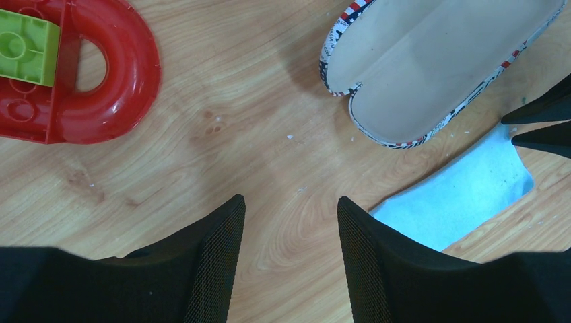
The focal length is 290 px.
direct distance the red plastic arch @ (128, 75)–the green block @ (27, 44) (centimetres) = 4.6
the green block @ (27, 44)/the open oblong case @ (417, 75) closer to camera = green block
distance between the open oblong case @ (417, 75) and the spot at pixel (3, 159) (centimetres) = 28.0
the red plastic arch @ (128, 75) depth from viewpoint (centimetres) = 17.0
camera depth of the spot at pixel (252, 93) (centimetres) = 20.0
3D distance between the spot at pixel (252, 93) and the spot at pixel (200, 110) (centimetres) = 3.7
